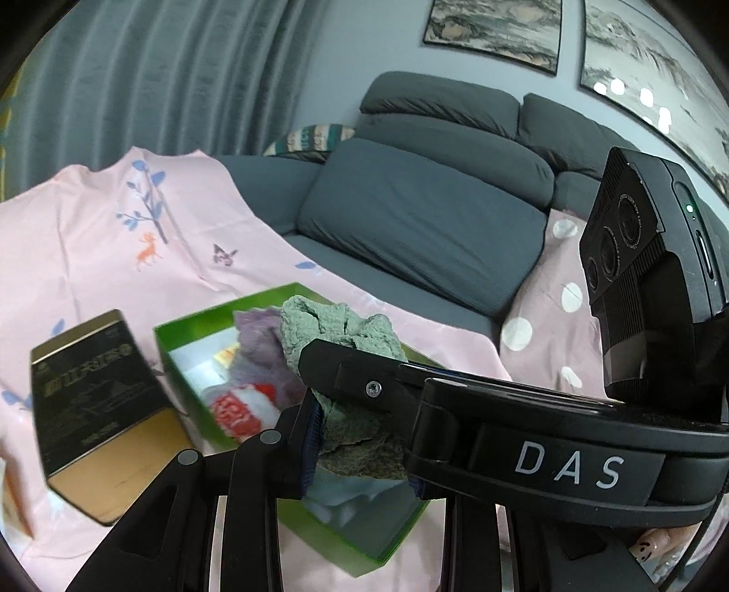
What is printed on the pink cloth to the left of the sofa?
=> Blue leafy branches and small animals
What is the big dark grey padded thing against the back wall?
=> It is a sofa with thick cushions.
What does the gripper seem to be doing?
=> Moving a crumpled cloth into or out of a box
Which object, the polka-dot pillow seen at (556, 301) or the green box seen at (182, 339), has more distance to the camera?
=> Comparing the polka-dot pillow seen at (556, 301) with the green box seen at (182, 339), the object at greater depth is the polka-dot pillow.
